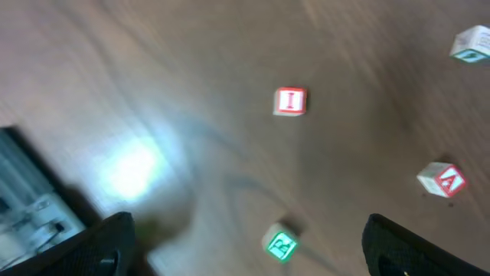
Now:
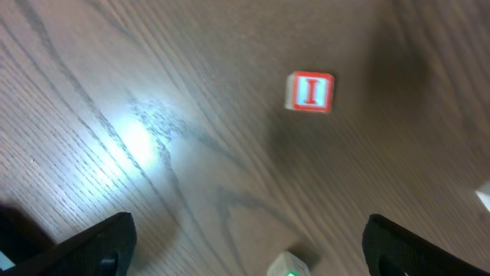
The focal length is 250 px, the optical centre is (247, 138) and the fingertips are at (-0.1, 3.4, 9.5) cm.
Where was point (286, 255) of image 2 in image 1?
[278, 225]
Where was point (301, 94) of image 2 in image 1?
[283, 102]
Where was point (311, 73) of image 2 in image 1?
[290, 89]
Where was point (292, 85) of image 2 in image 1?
[277, 97]
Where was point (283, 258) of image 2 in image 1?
[275, 226]
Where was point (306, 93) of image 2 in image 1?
[287, 102]
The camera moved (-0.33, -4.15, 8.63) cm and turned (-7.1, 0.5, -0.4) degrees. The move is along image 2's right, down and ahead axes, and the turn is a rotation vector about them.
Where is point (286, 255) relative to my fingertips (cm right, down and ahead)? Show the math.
Same point in image 1: (278, 225)
Lens distortion: small
With the camera's turn undone = (278, 225) rotated by (7.1, -0.5, 0.4) degrees = (274, 192)
Shift in y = 192 - 255 = -63 px
Pixels from centre = 192 - 138 = 54 px
Depth = (focal length × move down - pixels from centre × move ahead) / shift = (250 × (-4.15) - 54 × 8.63) / (-63) = (-1037.5 - 466.02) / (-63) = -1503.52 / (-63) = 23.9 cm
Right of the camera ≈ 3.8 cm
Down from the camera ≈ 11.4 cm
From the fingertips = (right, down, depth) - fingertips = (3.8, 11.4, 23.9) - (-0.1, 3.4, 9.5) = (3.9, 8.0, 14.4) cm
Is that point where the fingertips would close? no
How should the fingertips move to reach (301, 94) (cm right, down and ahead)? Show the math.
Same point in image 1: (283, 102)
Lens distortion: small
With the camera's turn undone = (283, 102) rotated by (7.1, -0.5, 0.4) degrees = (282, 70)
Shift in y = 70 - 94 = -24 px
Pixels from centre = 70 - 138 = -68 px
Depth = (focal length × move down - pixels from centre × move ahead) / shift = (250 × (-4.15) - (-68) × 8.63) / (-24) = (-1037.5 - (-586.84)) / (-24) = -450.66 / (-24) = 18.8 cm
Right of the camera = (x - centre x) × depth / focal length = (301 - 247) × 18.8 / 250 = 4.1 cm
Down from the camera = (y - centre y) × depth / focal length = (94 - 138) × 18.8 / 250 = -3.3 cm
From the fingertips = (right, down, depth) - fingertips = (4.1, -3.3, 18.8) - (-0.1, 3.4, 9.5) = (4.2, -6.7, 9.3) cm
Is that point where the fingertips would close? no
